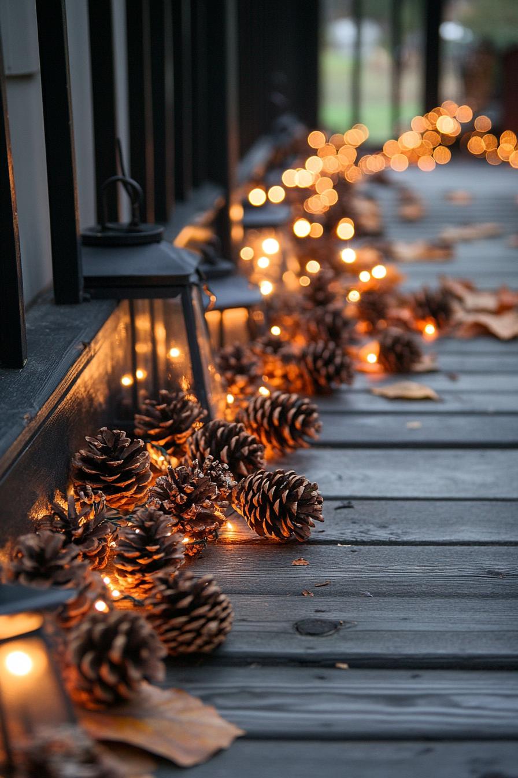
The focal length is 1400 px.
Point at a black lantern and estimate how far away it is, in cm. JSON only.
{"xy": [154, 304], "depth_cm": 118.4}
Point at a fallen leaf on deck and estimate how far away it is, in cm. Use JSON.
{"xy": [164, 726], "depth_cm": 83.1}
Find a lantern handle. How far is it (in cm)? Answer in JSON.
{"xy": [133, 196], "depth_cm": 121.0}
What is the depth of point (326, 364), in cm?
144.8
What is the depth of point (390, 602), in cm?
97.2
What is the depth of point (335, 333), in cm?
160.6
